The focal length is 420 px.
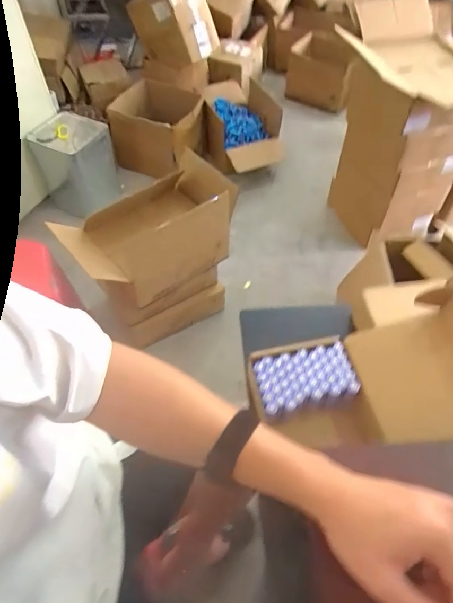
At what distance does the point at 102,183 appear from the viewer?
1.75 meters

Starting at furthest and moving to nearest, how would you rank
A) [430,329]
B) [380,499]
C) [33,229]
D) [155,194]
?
[33,229] > [155,194] > [430,329] > [380,499]

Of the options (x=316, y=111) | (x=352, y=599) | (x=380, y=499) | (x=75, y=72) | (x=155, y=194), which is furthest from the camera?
(x=316, y=111)

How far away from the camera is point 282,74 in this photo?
225.5 cm

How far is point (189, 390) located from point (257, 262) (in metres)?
1.25

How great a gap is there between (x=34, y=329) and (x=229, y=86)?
1.91 meters

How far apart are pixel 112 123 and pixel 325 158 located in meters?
1.09

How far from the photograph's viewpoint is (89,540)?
19.14 inches

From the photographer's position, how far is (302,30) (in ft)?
6.86

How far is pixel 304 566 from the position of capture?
0.47 meters

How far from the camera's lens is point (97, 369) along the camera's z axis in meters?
0.38

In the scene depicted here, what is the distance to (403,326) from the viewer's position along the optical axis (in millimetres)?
546

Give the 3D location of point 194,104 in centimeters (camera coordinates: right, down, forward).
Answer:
(-13.4, -83.7, 177.8)

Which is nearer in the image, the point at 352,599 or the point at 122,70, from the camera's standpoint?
the point at 352,599

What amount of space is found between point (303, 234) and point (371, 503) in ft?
4.55

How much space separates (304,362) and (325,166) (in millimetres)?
1879

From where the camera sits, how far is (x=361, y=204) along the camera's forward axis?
1676 mm

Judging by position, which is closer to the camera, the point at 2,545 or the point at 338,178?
the point at 2,545

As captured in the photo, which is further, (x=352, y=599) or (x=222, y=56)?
(x=222, y=56)

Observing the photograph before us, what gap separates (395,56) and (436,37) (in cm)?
12.6

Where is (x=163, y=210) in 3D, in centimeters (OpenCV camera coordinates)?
(-18.4, -26.5, 121.3)

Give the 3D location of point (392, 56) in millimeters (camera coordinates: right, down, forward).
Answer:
(552, -813, 1390)

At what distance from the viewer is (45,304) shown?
36.9cm
